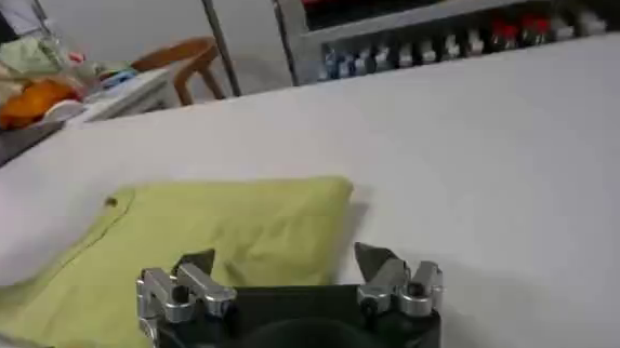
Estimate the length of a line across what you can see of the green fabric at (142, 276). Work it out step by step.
True size ~ 30.0 cm
Edges: (16, 340), (341, 178)
Apparent size = sqrt((341 - 16)**2 + (340 - 178)**2) = 363 px
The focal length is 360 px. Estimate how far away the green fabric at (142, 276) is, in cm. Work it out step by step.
Distance from the camera = focal length * true size / apparent size = 360 * 30.0 / 363 = 29.8 cm
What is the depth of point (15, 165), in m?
0.71
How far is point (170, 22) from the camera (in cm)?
205.9
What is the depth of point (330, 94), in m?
0.53
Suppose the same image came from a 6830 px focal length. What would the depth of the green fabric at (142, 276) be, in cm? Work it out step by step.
Distance from the camera = focal length * true size / apparent size = 6830 * 30.0 / 363 = 564.5 cm
